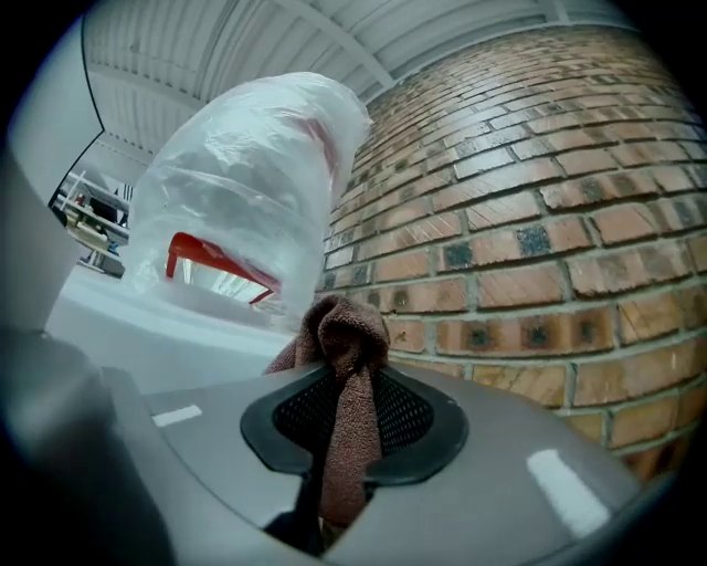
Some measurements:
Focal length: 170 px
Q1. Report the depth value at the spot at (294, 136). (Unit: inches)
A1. 5.1in

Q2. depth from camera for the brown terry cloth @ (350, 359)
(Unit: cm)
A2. 9.0cm

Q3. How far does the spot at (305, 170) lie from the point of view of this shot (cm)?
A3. 14.3cm

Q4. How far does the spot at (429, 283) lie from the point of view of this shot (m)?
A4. 0.249m

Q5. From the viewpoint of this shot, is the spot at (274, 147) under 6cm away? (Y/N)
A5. N

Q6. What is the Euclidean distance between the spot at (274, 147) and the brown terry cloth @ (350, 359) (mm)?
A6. 177mm

